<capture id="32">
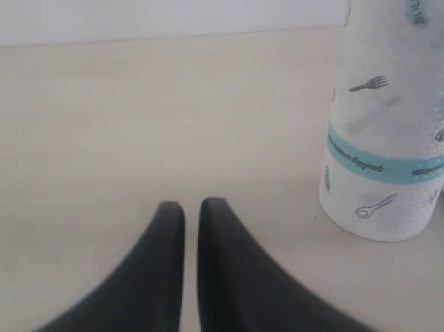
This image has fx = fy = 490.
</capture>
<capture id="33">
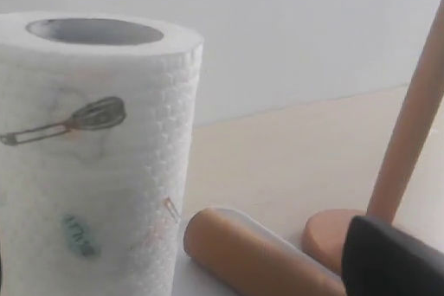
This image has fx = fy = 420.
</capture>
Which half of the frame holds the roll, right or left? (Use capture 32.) right
